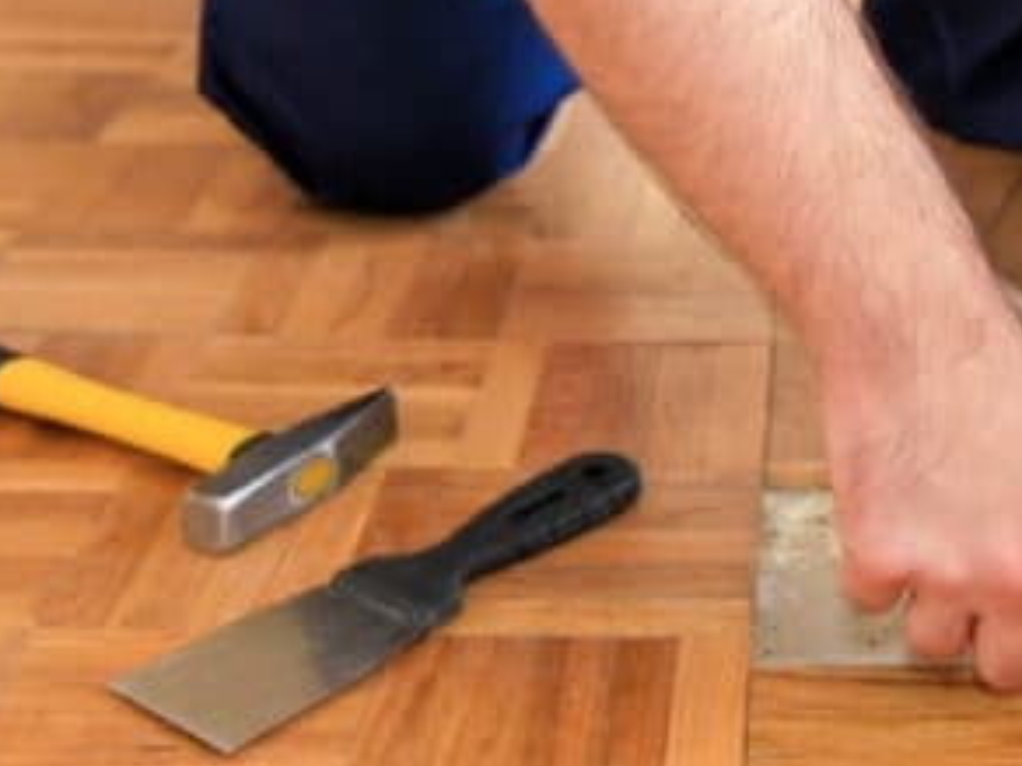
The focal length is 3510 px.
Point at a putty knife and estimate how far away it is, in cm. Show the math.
Location: (365, 613)
Opposite edges: (148, 711), (631, 466)
Apparent size = √((631 − 148)² + (711 − 466)²) = 542 px
Actual size ≈ 19.3 cm
Distance from the camera = focal length × actual size ÷ apparent size = 3510 × 19.3 ÷ 542 = 125.0 cm
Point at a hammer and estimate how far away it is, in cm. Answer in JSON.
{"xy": [82, 403], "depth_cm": 139.0}
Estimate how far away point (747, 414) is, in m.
1.45
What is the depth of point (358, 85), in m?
1.61
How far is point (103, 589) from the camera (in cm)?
129.0
